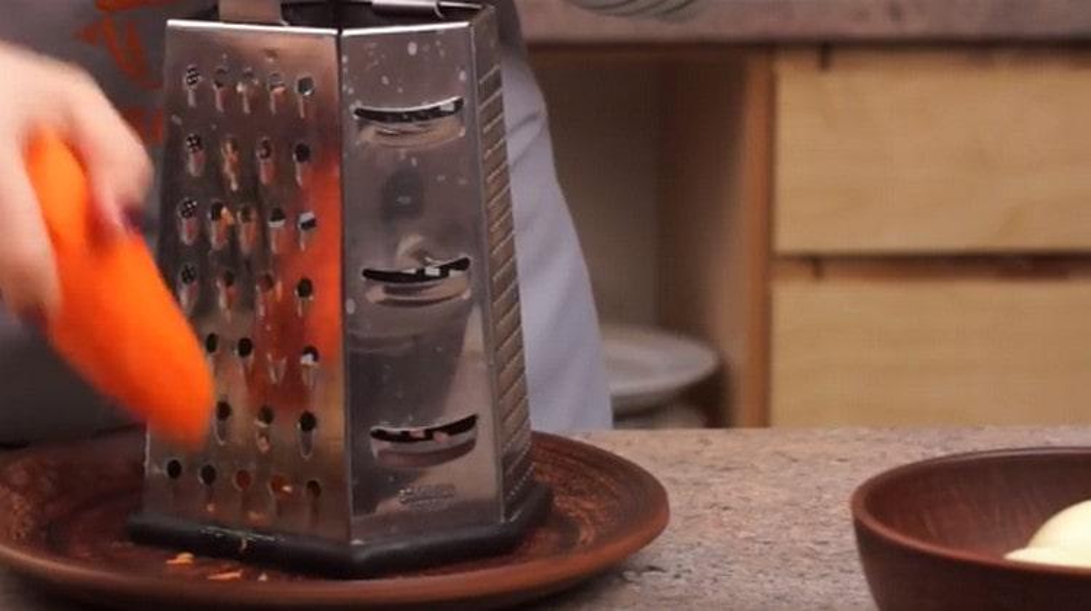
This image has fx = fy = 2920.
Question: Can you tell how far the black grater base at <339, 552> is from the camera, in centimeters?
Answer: Approx. 98.8 cm

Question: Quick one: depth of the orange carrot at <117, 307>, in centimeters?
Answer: Approx. 91.6 cm

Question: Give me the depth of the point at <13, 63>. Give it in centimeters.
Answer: Approx. 94.4 cm

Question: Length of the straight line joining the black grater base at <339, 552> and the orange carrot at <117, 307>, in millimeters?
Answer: Approx. 127 mm

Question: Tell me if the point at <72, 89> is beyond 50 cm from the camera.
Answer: Yes

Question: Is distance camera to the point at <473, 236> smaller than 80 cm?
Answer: No

